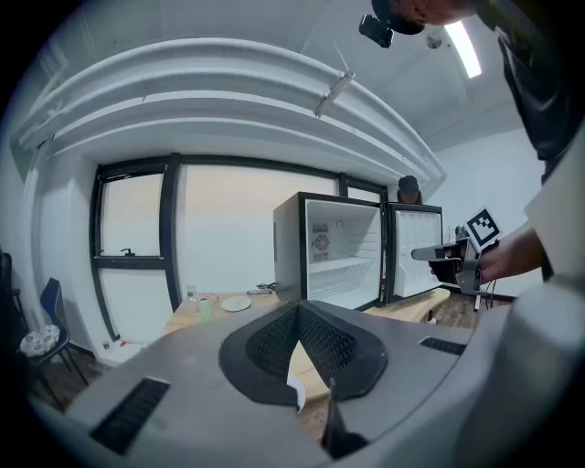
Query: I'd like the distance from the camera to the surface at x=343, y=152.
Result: 1170 mm from the camera.
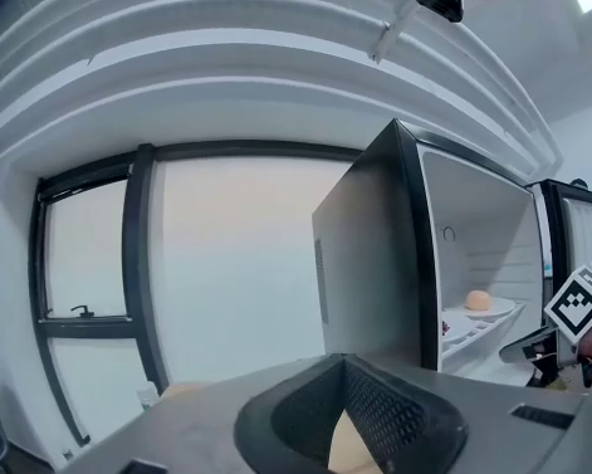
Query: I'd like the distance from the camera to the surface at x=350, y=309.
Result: 265 mm from the camera.
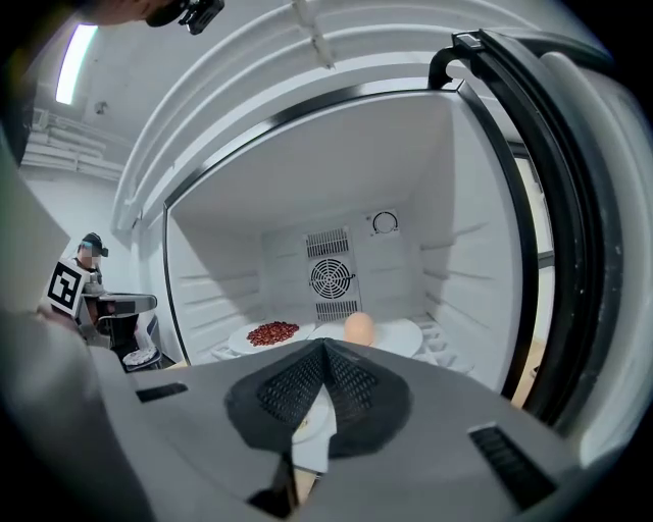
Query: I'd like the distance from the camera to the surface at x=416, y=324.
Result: 216 mm from the camera.
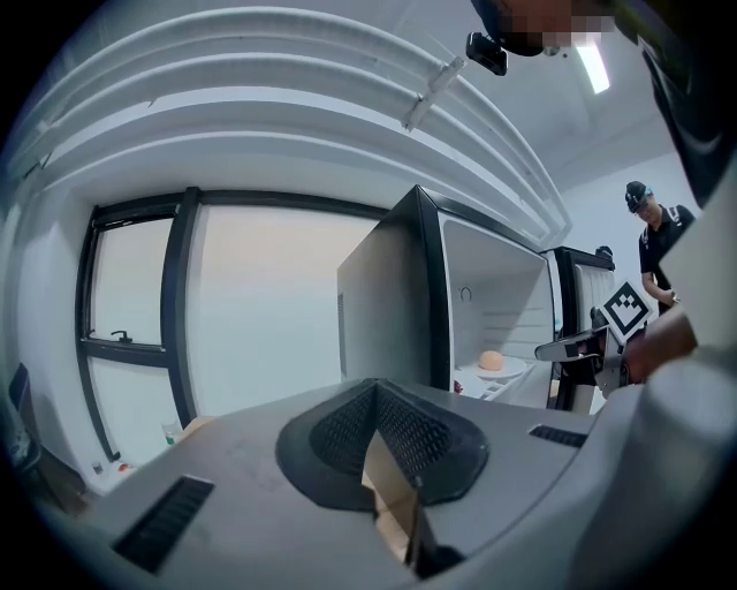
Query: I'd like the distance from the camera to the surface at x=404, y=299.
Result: 166 mm from the camera.
